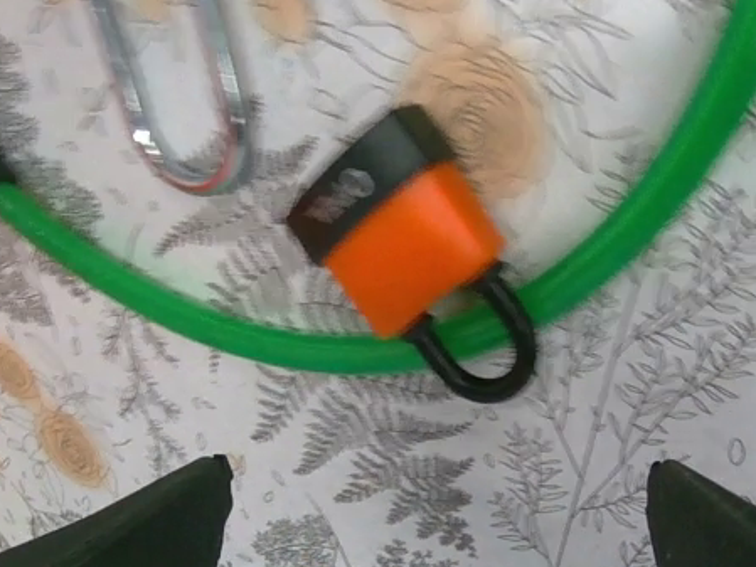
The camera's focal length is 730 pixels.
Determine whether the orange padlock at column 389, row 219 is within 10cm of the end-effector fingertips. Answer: yes
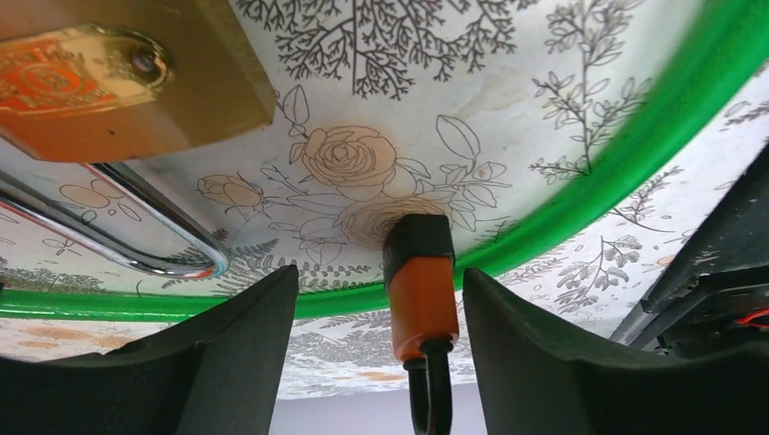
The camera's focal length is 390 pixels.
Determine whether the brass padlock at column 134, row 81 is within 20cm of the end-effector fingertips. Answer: yes
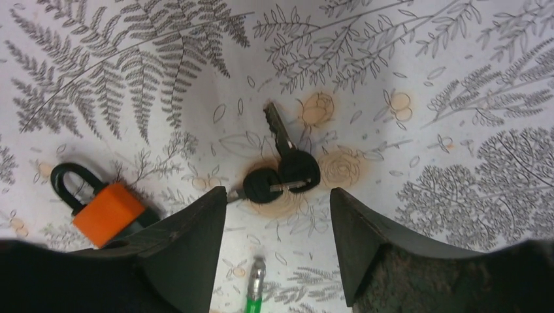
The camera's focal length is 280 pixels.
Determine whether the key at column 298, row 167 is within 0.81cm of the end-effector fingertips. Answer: no
